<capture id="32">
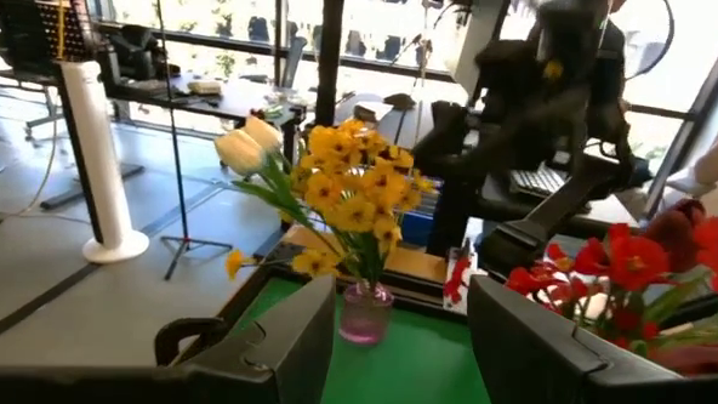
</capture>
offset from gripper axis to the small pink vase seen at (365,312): left 1.6 cm, then down 22.5 cm
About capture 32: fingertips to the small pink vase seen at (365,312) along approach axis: 33.8 cm
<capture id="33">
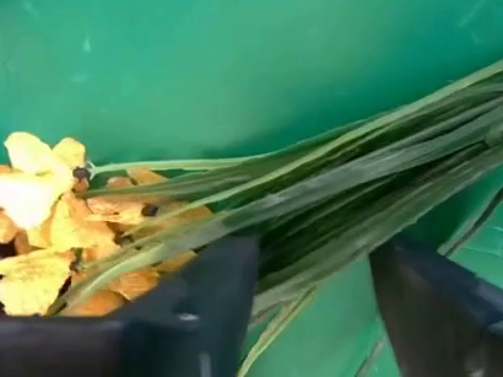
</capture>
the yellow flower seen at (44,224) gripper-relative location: left 7.2 cm, then up 0.7 cm, then back 0.4 cm
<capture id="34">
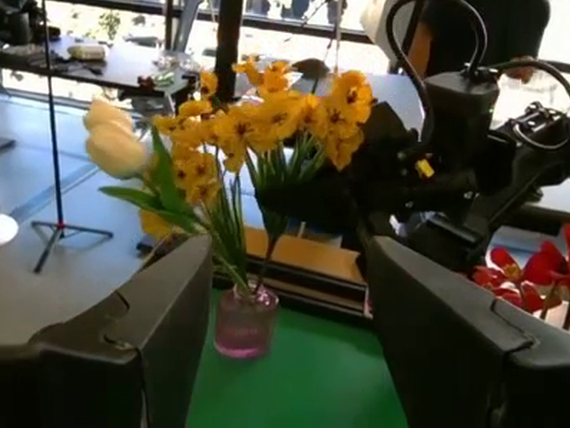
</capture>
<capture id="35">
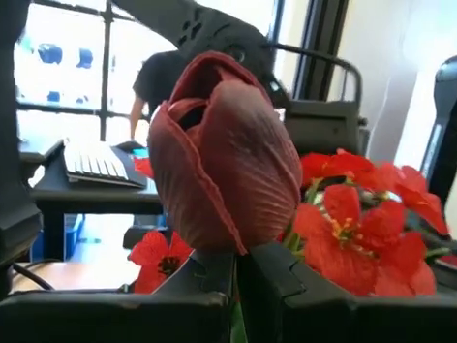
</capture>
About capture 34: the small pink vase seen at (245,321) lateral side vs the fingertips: left
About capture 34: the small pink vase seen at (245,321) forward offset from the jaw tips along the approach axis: 32.0 cm
